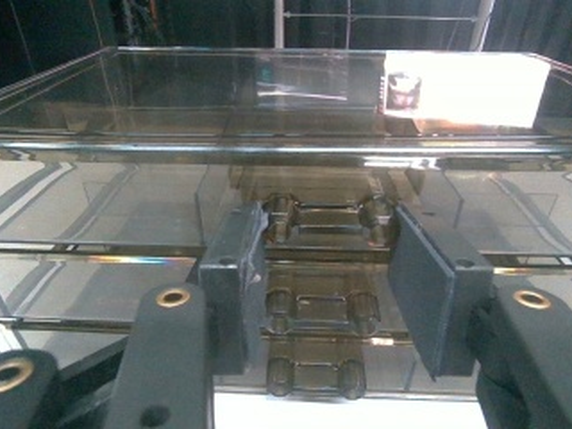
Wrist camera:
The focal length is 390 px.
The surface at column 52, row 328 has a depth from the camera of 12cm.
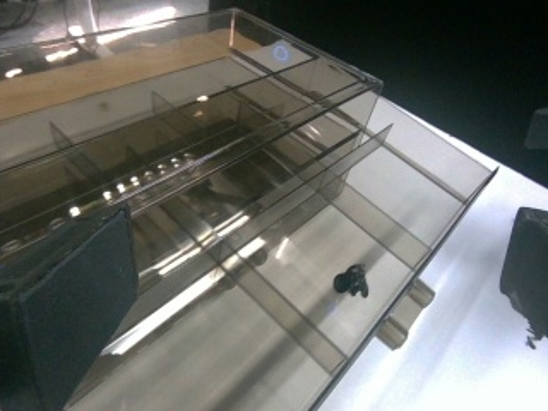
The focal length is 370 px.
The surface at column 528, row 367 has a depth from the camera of 23cm.
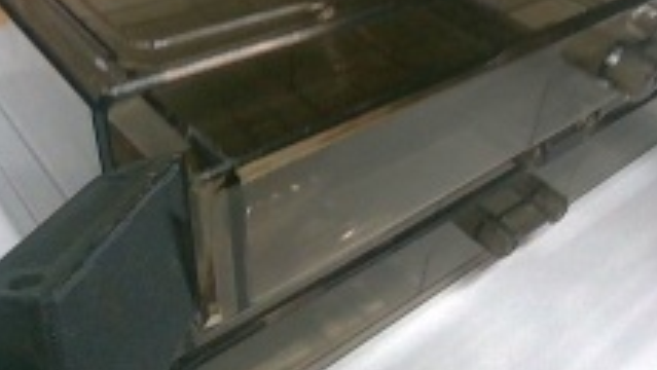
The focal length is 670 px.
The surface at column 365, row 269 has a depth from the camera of 16cm.
